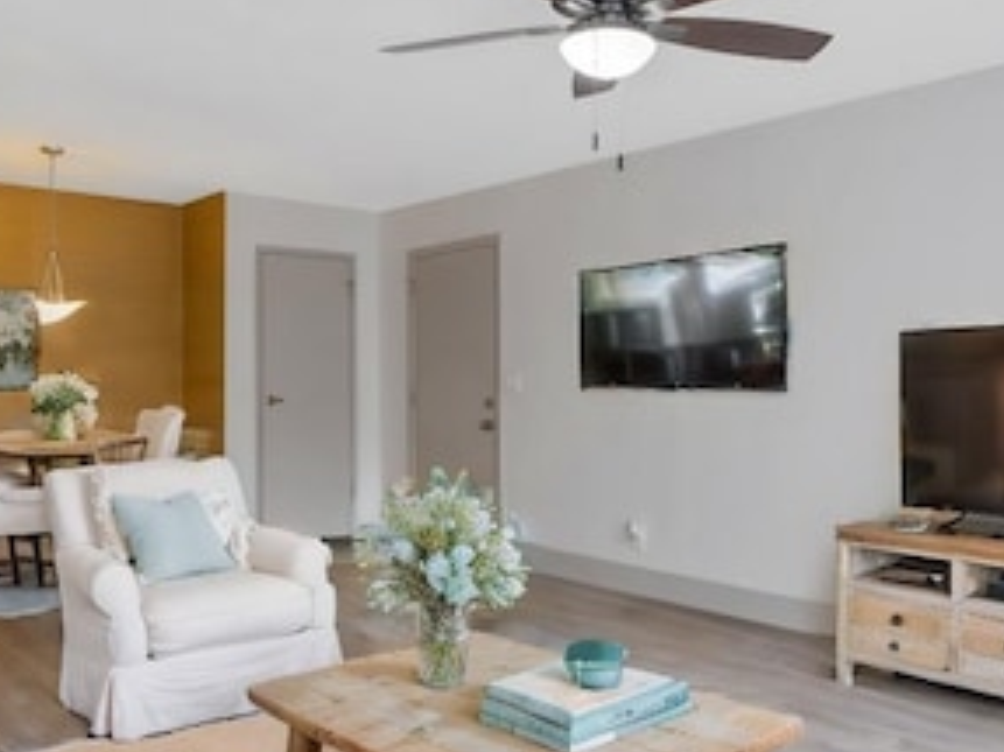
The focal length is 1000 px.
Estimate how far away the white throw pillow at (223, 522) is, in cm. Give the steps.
Edges: (207, 487), (248, 567)
Real span: about 36.1 cm
Span in pixels = sqrt((248 - 207)^2 + (567 - 487)^2) = 90 px
Depth = focal length * real span / span in pixels = 1000 * 36.1 / 90 = 401.1 cm
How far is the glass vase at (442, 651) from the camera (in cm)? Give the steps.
Edges: (442, 605), (442, 689)
Real span: about 21.3 cm
Span in pixels = 689 - 605 = 84 px
Depth = focal length * real span / span in pixels = 1000 * 21.3 / 84 = 253.6 cm
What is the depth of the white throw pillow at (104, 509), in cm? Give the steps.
Edges: (101, 465), (111, 556)
Real span: about 35.0 cm
Span in pixels = sqrt((111 - 101)^2 + (556 - 465)^2) = 92 px
Depth = focal length * real span / span in pixels = 1000 * 35.0 / 92 = 380.4 cm
